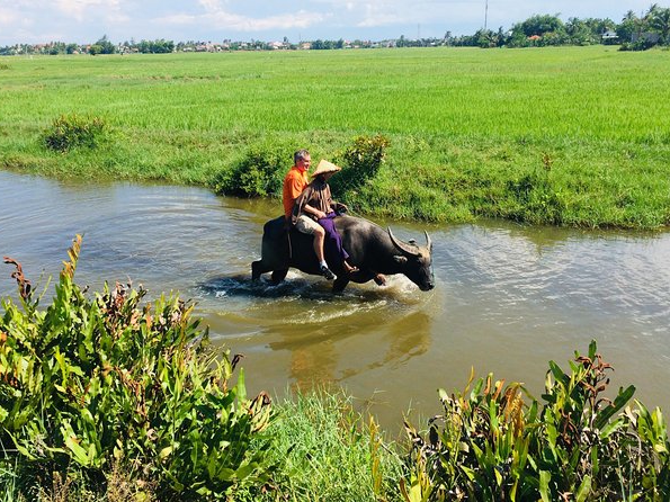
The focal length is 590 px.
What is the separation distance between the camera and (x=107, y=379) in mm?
2981

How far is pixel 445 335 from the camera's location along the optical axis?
576 cm

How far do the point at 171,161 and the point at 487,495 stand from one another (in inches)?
475

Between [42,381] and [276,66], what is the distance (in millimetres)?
50828

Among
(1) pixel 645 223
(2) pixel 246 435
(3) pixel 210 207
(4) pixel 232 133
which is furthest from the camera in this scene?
(4) pixel 232 133

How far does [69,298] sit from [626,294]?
5.75 metres

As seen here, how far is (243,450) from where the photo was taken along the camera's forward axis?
2.82 m

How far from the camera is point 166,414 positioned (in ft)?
9.70

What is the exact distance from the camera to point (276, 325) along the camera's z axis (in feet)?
19.6

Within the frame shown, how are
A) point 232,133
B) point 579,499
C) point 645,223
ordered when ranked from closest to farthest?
point 579,499
point 645,223
point 232,133

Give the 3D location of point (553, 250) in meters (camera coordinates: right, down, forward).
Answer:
(2.99, -0.01, 8.16)

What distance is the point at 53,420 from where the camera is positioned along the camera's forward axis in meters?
3.13

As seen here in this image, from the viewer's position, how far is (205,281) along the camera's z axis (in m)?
7.19

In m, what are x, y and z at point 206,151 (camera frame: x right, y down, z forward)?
(-3.03, -2.35, 13.96)

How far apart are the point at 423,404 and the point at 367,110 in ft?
50.2

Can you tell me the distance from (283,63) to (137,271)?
53.5 meters

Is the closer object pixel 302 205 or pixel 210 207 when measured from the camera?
pixel 302 205

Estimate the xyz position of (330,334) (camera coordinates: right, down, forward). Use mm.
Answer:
(-44, 815, 5762)

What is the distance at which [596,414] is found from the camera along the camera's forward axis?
261 cm

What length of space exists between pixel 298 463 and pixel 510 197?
25.0 ft

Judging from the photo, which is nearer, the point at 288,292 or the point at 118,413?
the point at 118,413

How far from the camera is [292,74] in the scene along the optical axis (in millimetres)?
39117

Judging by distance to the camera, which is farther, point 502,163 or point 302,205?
point 502,163
